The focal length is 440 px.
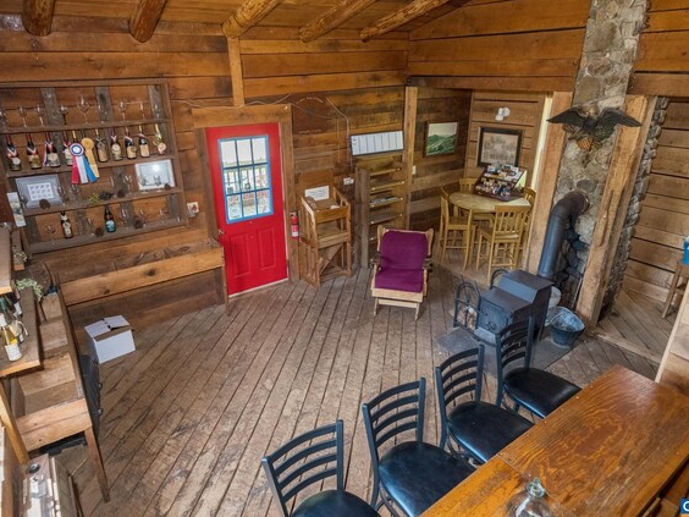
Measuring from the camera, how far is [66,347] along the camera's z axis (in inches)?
110

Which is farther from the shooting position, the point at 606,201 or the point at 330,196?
the point at 330,196

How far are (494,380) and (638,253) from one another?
104 inches

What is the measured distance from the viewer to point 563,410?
2278mm

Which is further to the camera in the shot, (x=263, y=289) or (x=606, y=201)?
(x=263, y=289)

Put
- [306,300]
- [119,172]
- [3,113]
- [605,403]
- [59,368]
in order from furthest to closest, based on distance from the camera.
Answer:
1. [306,300]
2. [119,172]
3. [3,113]
4. [59,368]
5. [605,403]

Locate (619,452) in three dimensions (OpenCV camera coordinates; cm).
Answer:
(124, 87, 201)

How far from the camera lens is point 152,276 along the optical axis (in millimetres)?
3948

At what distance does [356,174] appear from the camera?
5.26 meters

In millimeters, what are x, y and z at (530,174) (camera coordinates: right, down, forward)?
(2609, -1182, 6243)

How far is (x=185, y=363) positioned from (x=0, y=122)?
2.33 meters

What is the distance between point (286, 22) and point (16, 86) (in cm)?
231

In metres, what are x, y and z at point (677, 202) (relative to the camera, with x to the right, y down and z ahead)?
(3.36, -0.57, 4.52)

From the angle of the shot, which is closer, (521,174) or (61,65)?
(61,65)

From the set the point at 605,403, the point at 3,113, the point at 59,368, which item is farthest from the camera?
the point at 3,113

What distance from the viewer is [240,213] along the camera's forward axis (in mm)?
4731

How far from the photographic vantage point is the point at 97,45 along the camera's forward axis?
3.39 meters

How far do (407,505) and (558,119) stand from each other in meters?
3.24

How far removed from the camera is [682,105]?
14.2 ft

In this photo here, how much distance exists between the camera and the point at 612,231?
395 cm

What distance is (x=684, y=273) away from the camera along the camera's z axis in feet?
14.5

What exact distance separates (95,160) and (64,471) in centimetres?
245

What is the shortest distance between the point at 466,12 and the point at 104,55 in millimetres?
3445
